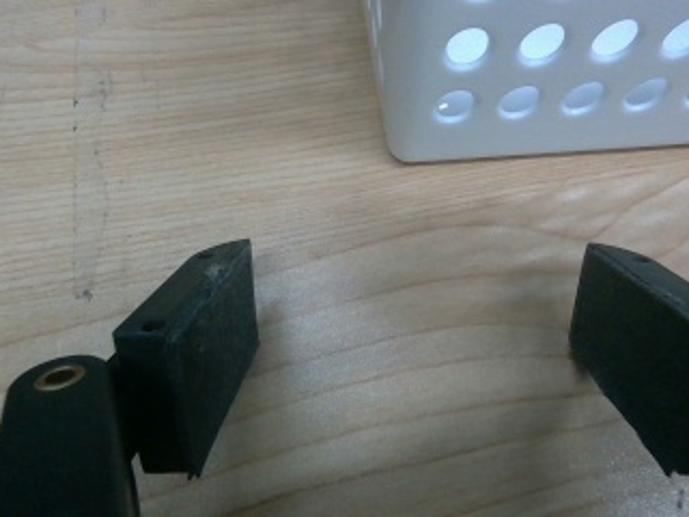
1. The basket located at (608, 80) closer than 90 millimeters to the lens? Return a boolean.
false
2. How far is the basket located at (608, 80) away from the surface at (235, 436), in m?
0.120 meters
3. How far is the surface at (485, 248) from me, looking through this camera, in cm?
11.7 centimeters
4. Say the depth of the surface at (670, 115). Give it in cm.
12.0 centimeters
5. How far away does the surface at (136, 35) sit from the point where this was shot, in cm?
15.5 centimeters
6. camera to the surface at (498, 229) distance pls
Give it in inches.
4.7 inches
